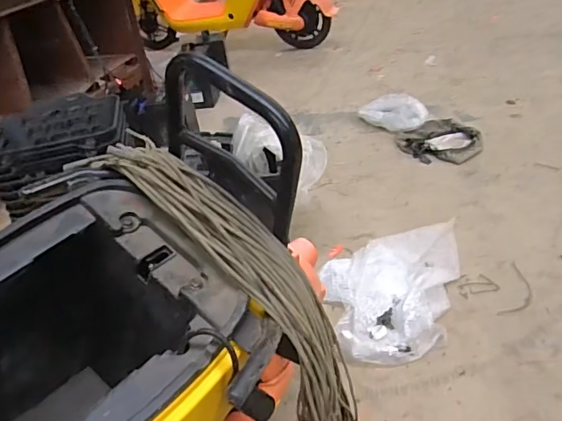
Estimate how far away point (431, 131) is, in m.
1.797
